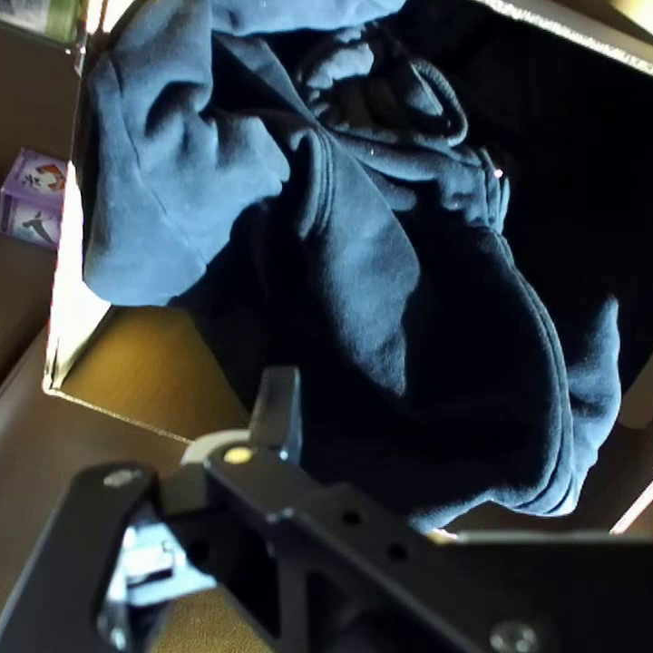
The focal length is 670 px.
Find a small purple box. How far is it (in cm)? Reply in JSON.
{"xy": [33, 199], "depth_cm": 60.3}
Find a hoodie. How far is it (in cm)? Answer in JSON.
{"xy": [364, 264], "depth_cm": 36.0}
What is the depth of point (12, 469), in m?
0.45
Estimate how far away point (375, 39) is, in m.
0.43
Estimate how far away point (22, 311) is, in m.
0.56
